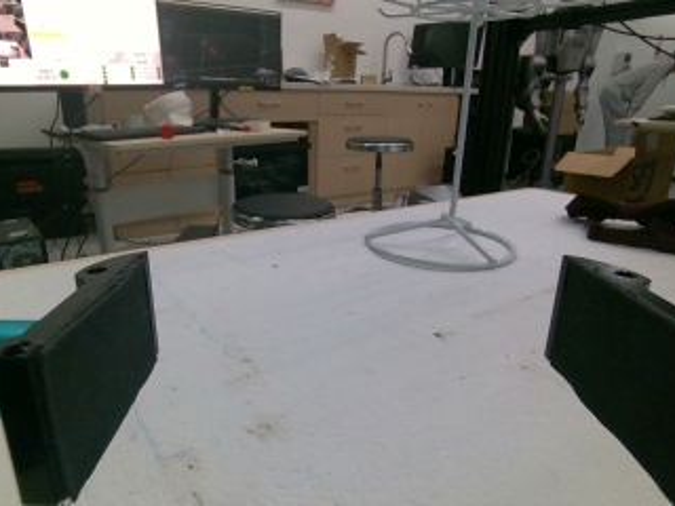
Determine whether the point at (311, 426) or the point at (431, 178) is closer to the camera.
The point at (311, 426)
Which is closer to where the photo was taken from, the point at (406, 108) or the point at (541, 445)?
The point at (541, 445)
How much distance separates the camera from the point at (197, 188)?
About 189.4 cm
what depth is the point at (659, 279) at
About 44.3 cm
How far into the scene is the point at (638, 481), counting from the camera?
About 18.8 cm
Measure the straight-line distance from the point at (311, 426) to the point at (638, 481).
About 13.3 cm
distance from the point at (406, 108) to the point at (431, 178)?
About 51.5 cm
